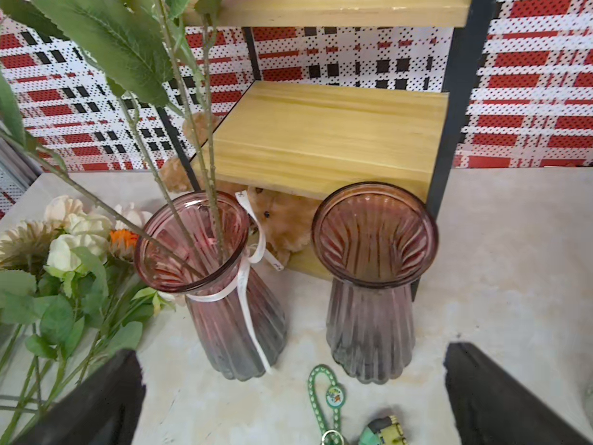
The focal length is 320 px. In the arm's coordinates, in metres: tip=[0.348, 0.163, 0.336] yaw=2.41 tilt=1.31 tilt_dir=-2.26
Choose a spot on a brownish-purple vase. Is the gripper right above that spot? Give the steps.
Brownish-purple vase: at (370, 328)
Going straight down, the gripper lands: below the picture
Offset right in the picture ≈ 0.042 m
Offset up in the picture ≈ 0.106 m
Picture right, in the arm's axes = (cos(yaw), sin(yaw)) = (cos(2.41), sin(2.41)) = (-0.744, 0.668)
Picture up, in the arm's axes = (-sin(yaw), cos(yaw)) = (-0.668, -0.744)
Move = offset right × picture right + offset up × picture up = 0.042 × (-0.744, 0.668) + 0.106 × (-0.668, -0.744) = (-0.102, -0.051) m
New position = tip + move = (0.348, 0.163) + (-0.102, -0.051) = (0.246, 0.112) m
Length of the move = √((-0.102)² + (-0.051)²) = 0.114 m
Lined up (within 0.02 m)? 0.114 ≥ 0.02, so no
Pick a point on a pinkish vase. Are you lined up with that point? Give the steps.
Pinkish vase: at (236, 328)
Going straight down, the gripper lands: below the picture
Offset right in the picture ≈ -0.089 m
Offset up in the picture ≈ 0.115 m
Picture right, in the arm's axes = (cos(yaw), sin(yaw)) = (cos(2.41), sin(2.41)) = (-0.744, 0.668)
Picture up, in the arm's axes = (-sin(yaw), cos(yaw)) = (-0.668, -0.744)
Move = offset right × picture right + offset up × picture up = -0.089 × (-0.744, 0.668) + 0.115 × (-0.668, -0.744) = (-0.011, -0.145) m
New position = tip + move = (0.348, 0.163) + (-0.011, -0.145) = (0.337, 0.018) m
Length of the move = √((-0.011)² + (-0.145)²) = 0.145 m
Lined up (within 0.02 m)? 0.145 ≥ 0.02, so no
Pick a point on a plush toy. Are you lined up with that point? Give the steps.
Plush toy: at (283, 215)
Going straight down, the gripper lands: below the picture
Offset right in the picture ≈ -0.045 m
Offset up in the picture ≈ 0.262 m
Picture right, in the arm's axes = (cos(yaw), sin(yaw)) = (cos(2.41), sin(2.41)) = (-0.744, 0.668)
Picture up, in the arm's axes = (-sin(yaw), cos(yaw)) = (-0.668, -0.744)
Move = offset right × picture right + offset up × picture up = -0.045 × (-0.744, 0.668) + 0.262 × (-0.668, -0.744) = (-0.142, -0.225) m
New position = tip + move = (0.348, 0.163) + (-0.142, -0.225) = (0.206, -0.062) m
Length of the move = √((-0.142)² + (-0.225)²) = 0.266 m
Lined up (within 0.02 m)? 0.266 ≥ 0.02, so no
